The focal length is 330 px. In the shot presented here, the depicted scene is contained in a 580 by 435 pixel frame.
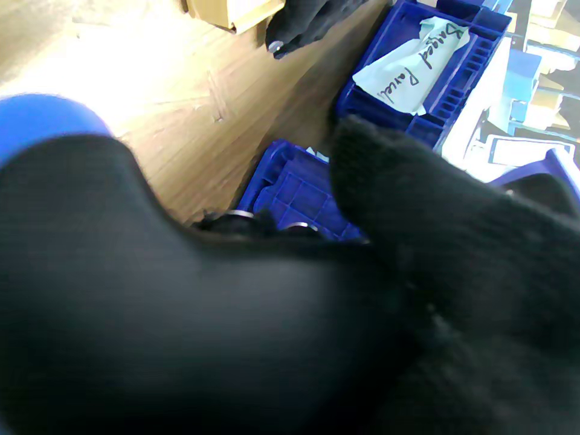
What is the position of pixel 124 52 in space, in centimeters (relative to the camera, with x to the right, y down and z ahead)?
(-8.5, -8.4, 16.1)

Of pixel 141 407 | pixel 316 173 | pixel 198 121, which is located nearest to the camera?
pixel 141 407

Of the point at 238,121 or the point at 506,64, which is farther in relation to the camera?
the point at 506,64

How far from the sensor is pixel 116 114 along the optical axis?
17.4cm

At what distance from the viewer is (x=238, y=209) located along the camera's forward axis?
0.339 metres

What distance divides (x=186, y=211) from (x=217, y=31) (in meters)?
0.144

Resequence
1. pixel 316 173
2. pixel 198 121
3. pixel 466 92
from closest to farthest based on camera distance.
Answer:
pixel 198 121
pixel 316 173
pixel 466 92

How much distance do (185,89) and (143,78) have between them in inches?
1.40

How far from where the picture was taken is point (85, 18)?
137mm

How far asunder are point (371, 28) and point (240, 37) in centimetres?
27.1

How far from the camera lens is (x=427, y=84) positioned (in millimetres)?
417

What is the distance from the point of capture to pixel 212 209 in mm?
324

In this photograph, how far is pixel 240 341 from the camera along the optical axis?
0.051m

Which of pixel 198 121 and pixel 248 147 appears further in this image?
pixel 248 147

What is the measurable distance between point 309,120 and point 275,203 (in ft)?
0.485

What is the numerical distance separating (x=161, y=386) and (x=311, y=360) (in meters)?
0.023

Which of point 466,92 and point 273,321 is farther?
point 466,92

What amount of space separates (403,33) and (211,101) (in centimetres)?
31.5

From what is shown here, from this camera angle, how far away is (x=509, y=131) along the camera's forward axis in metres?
0.723

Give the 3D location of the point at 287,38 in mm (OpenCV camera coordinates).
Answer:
(-2, -134, 246)

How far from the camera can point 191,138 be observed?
24.0 cm

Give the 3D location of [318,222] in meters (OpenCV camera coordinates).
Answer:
(0.025, 0.005, 0.309)

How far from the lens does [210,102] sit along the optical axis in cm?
23.8
